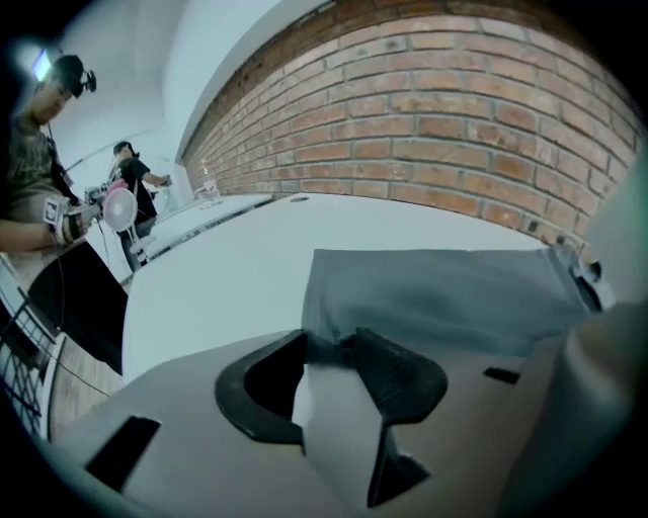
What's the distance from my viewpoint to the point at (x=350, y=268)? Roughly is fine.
About 18cm.
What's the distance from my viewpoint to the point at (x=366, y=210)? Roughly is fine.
About 35cm.
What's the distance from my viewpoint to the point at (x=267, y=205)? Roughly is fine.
About 48cm.
